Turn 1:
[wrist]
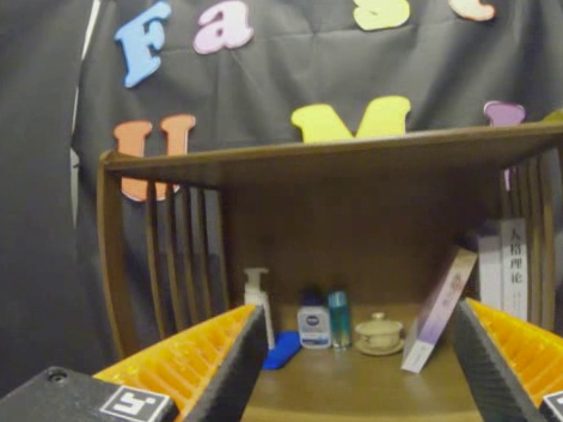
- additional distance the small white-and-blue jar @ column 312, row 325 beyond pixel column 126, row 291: 20.5 cm
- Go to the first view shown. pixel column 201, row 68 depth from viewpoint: 120.4 cm
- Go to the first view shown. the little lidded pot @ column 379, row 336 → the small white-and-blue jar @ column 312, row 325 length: 13.4 cm
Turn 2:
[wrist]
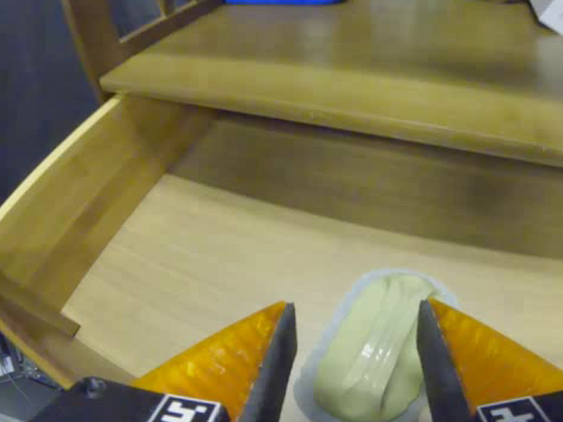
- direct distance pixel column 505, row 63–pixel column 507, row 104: 6.4 cm
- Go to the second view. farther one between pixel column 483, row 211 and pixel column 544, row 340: pixel column 483, row 211
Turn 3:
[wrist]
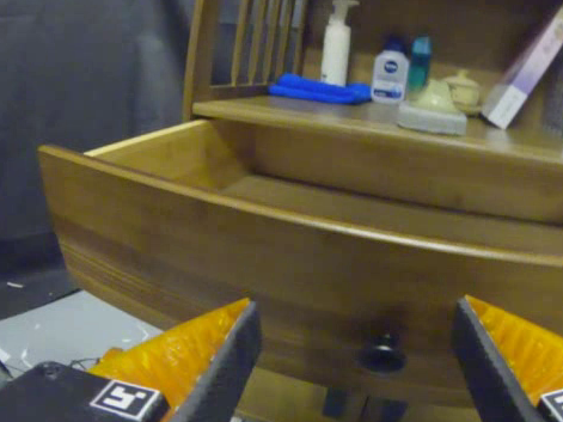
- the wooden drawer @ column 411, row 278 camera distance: 15.9 cm
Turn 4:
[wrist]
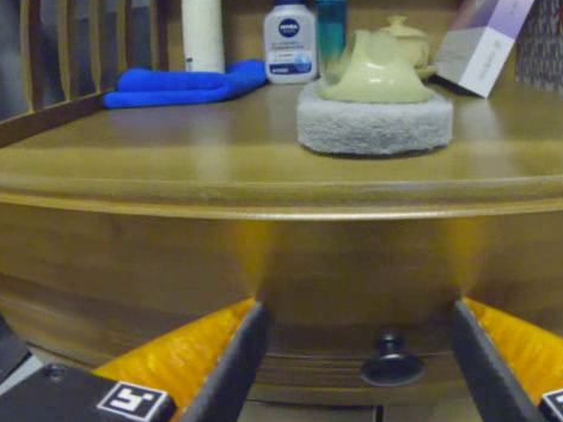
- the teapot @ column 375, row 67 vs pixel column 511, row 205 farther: the teapot @ column 375, row 67
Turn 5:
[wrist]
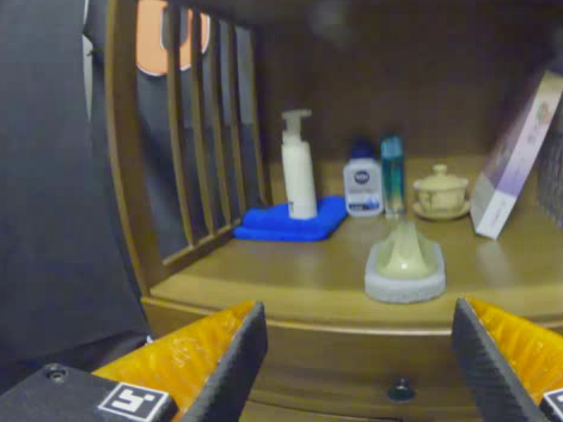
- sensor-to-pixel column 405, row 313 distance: 31.1 cm
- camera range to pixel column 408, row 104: 55.5 cm
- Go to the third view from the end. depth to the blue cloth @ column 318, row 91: 55.3 cm
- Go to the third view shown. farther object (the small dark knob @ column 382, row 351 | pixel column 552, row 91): pixel column 552, row 91
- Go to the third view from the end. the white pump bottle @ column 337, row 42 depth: 57.6 cm
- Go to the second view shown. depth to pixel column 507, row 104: 18.4 cm
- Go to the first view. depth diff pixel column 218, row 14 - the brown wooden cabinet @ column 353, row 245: 53.6 cm
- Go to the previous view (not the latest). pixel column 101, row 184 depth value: 15.4 cm
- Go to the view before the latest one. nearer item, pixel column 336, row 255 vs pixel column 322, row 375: pixel column 336, row 255
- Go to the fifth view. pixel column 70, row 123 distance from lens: 103.6 cm
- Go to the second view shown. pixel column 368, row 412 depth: 16.1 cm
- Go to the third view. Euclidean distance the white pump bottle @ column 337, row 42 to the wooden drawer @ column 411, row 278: 54.8 cm
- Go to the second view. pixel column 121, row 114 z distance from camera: 28.5 cm
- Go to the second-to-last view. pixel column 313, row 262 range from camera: 13.6 cm
